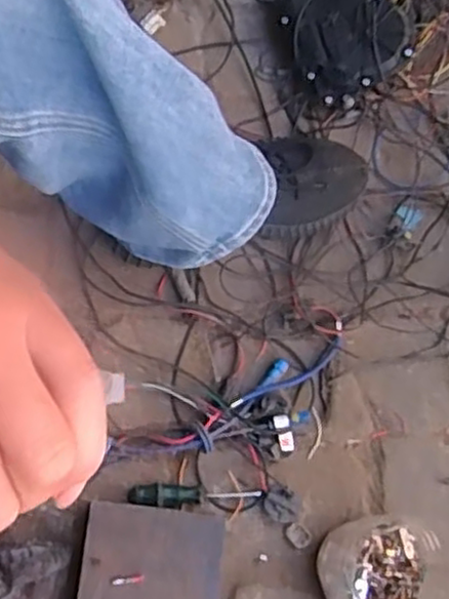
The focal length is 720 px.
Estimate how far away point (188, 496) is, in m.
0.665
